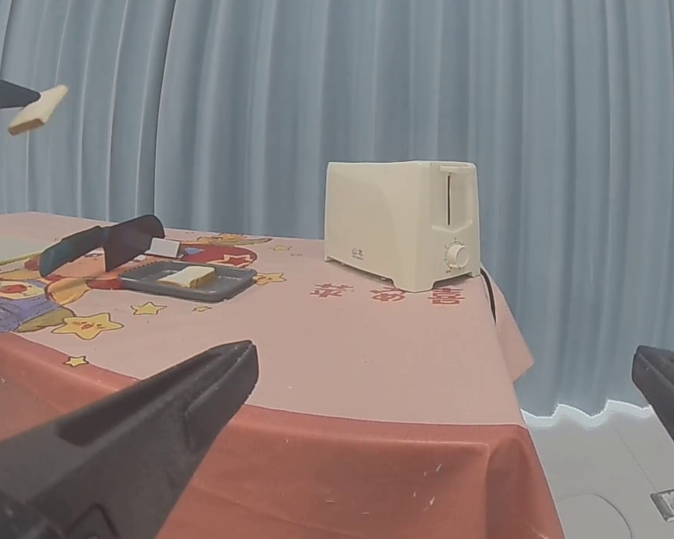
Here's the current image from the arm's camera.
Q: How far into the scene is the surface at column 384, row 77, counting from the camera?
A: Depth: 45.9 inches.
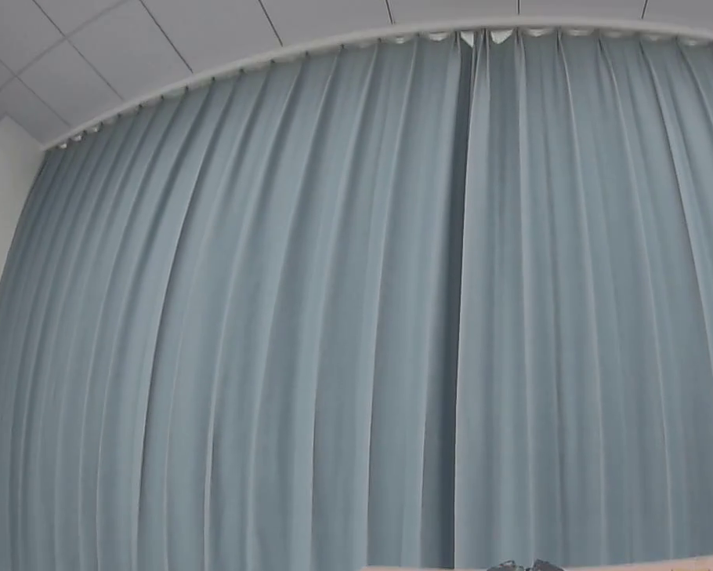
Q: How far into the scene is the surface at column 324, row 489, counting from the camera?
A: Depth: 47.7 inches.
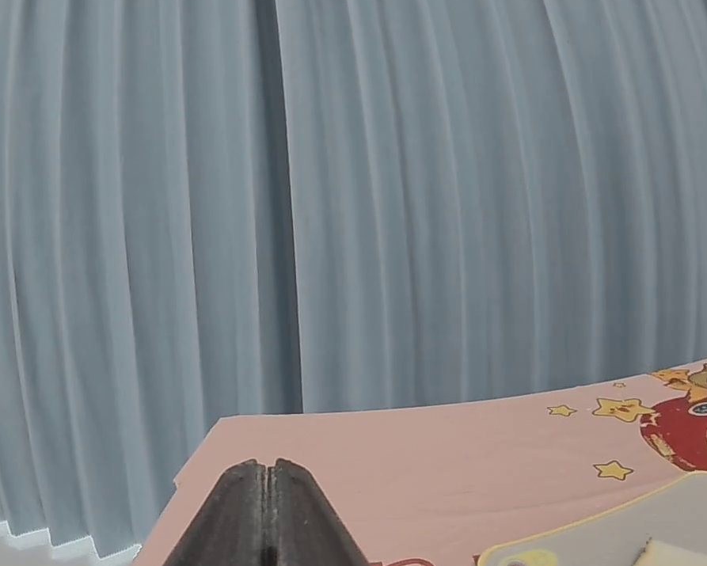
Q: How far into the scene is the surface at column 132, row 104, counting from the camera?
A: Depth: 38.2 inches.
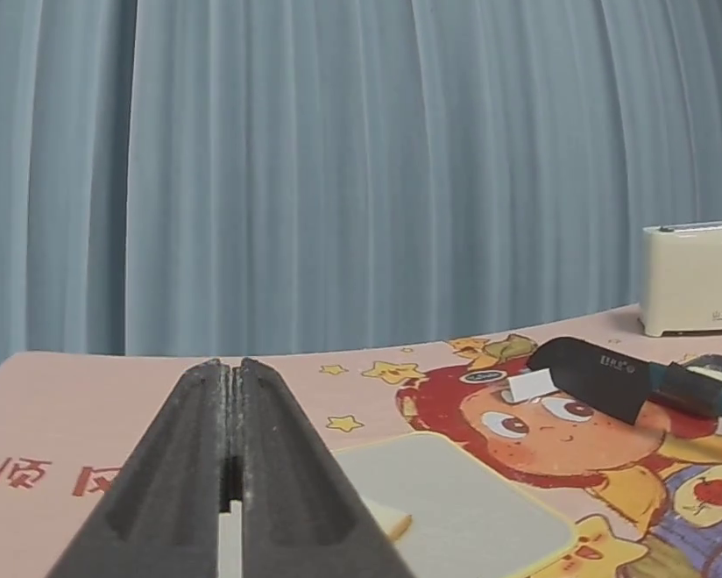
Q: How far into the scene is the surface at column 582, row 167, counting from the camera?
A: Depth: 57.5 inches.
